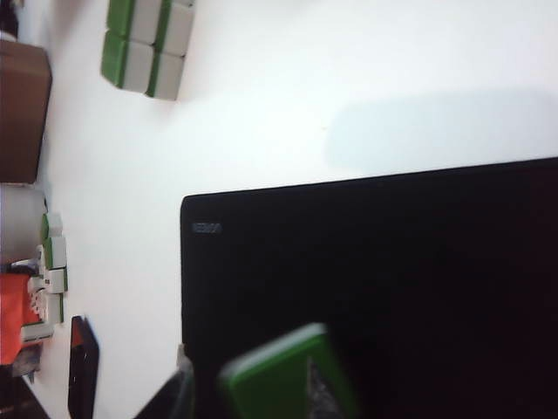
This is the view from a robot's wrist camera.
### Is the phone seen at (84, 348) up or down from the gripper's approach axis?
down

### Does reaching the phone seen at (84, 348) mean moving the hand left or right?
left

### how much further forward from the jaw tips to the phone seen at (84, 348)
0.243 metres

